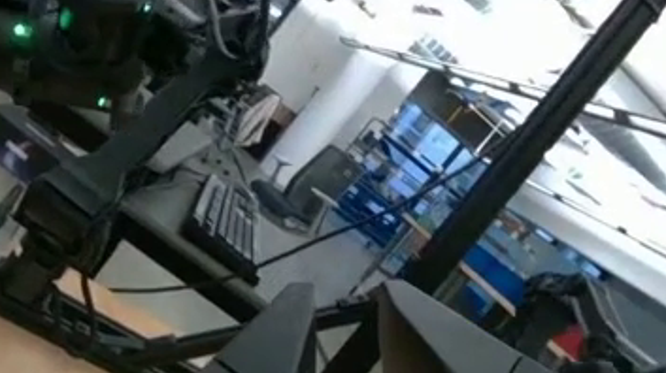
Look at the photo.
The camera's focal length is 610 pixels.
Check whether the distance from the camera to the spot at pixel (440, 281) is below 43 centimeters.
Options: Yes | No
No
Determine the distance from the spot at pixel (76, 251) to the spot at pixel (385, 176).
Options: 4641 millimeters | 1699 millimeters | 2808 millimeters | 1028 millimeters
4641 millimeters
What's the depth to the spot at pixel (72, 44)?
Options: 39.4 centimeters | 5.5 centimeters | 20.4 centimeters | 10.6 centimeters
39.4 centimeters
